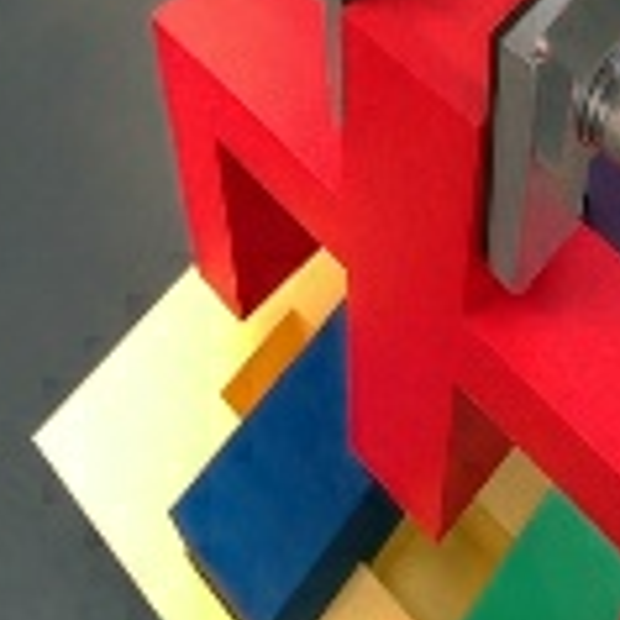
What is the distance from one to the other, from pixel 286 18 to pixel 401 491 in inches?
3.45

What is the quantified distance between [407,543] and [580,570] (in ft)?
0.25

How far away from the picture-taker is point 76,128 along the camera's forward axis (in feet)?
1.30

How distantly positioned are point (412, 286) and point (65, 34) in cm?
32.0

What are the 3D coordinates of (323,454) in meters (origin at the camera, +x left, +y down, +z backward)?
(-0.004, 0.029, -0.219)

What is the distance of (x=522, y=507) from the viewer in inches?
9.20

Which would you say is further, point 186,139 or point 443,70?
point 186,139

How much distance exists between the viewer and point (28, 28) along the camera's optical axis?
0.43m

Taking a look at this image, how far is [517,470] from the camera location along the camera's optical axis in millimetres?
238

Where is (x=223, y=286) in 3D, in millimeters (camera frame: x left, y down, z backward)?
(24, -5, -234)

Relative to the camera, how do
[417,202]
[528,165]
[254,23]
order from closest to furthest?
[528,165] < [417,202] < [254,23]

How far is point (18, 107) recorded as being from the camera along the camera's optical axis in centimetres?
40.6

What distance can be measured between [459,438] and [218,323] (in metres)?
0.12

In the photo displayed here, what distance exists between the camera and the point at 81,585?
30.1 cm

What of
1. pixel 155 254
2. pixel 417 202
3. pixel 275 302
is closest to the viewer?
pixel 417 202

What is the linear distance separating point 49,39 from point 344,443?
0.907 ft

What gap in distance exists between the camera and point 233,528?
0.21m

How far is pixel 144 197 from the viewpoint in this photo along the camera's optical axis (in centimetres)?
37.3

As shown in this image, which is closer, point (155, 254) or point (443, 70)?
point (443, 70)

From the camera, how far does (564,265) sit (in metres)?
0.15

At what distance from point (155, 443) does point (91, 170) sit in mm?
155

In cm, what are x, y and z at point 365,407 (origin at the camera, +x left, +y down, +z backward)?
(-1.3, 1.7, -19.2)

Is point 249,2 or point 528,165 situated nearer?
point 528,165
